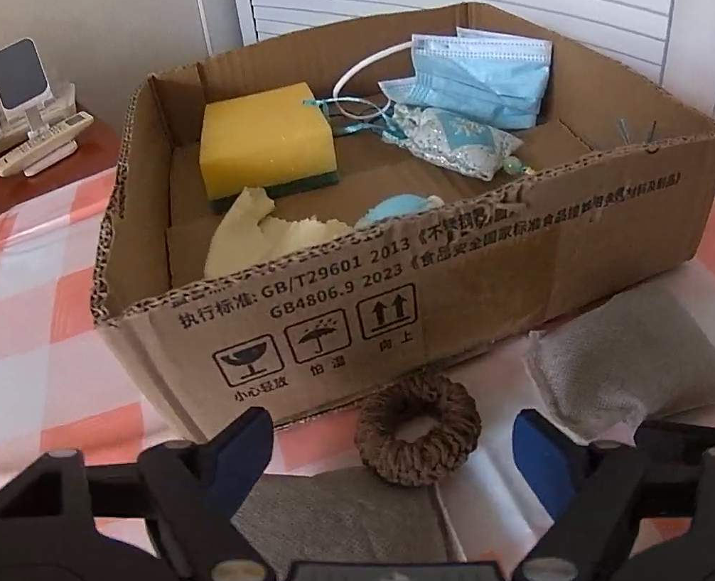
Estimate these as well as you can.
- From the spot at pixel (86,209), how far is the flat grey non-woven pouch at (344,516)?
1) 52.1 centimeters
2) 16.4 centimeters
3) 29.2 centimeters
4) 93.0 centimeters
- 3) 29.2 centimeters
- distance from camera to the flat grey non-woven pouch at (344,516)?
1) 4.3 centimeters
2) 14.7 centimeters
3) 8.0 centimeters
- 2) 14.7 centimeters
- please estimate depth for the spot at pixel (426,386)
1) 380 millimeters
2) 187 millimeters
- 2) 187 millimeters
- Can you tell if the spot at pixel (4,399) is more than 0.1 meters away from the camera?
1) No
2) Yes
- 2) Yes
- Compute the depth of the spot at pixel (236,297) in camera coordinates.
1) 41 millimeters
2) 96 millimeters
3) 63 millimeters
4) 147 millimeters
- 4) 147 millimeters
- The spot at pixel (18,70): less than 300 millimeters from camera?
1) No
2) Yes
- 1) No
